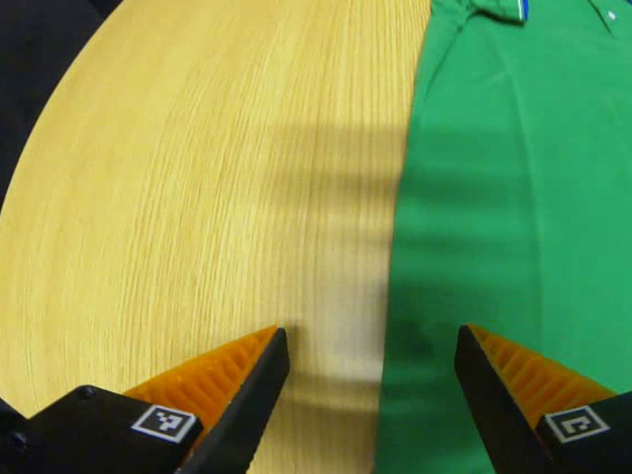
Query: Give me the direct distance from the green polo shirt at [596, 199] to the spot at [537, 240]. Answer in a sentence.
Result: As the crow flies, the green polo shirt at [596, 199] to the spot at [537, 240] is 5.0 cm.
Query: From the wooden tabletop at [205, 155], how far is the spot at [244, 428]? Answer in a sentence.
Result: Measured in 3D, the distance from the wooden tabletop at [205, 155] to the spot at [244, 428] is 18.2 cm.
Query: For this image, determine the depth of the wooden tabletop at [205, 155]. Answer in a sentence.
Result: The distance from the camera to the wooden tabletop at [205, 155] comes out to 21.9 cm.
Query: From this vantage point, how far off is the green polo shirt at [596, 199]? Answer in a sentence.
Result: The camera sees the green polo shirt at [596, 199] at a depth of 15.3 cm.
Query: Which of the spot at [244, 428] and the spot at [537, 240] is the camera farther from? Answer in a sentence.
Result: Of the spot at [244, 428] and the spot at [537, 240], the one farther from the camera is the spot at [537, 240].
